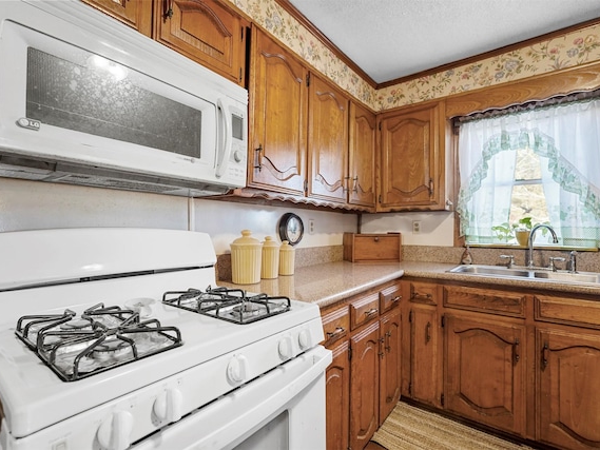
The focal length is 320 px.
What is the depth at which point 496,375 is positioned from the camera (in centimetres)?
182

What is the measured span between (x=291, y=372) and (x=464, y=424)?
1628 mm

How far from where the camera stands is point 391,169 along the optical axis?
258cm

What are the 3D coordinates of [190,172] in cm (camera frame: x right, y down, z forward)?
(-38, -18, 109)

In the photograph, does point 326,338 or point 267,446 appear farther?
point 326,338

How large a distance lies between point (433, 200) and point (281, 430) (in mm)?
1947

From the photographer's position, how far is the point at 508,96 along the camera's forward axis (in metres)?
2.22

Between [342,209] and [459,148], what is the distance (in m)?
1.05

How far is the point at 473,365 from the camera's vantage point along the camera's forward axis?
6.20ft

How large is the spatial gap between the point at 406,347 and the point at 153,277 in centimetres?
166

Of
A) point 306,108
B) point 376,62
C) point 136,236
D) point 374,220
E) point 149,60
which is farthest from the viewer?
point 374,220

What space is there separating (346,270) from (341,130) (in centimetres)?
93

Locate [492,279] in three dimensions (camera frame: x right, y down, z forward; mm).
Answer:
(1073, 306, 1824)

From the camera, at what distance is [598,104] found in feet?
6.75

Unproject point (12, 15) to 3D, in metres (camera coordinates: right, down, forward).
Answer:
(-0.65, -0.48, 0.71)

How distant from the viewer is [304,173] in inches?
70.3

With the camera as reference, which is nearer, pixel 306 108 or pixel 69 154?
pixel 69 154

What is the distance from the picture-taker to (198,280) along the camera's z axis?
1327mm

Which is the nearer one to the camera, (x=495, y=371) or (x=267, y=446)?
(x=267, y=446)

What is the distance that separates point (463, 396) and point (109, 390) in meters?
2.03

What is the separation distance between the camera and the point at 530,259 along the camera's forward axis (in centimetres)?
217

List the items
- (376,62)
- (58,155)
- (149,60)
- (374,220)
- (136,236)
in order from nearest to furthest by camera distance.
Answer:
1. (58,155)
2. (149,60)
3. (136,236)
4. (376,62)
5. (374,220)

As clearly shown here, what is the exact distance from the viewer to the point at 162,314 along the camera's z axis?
971 millimetres
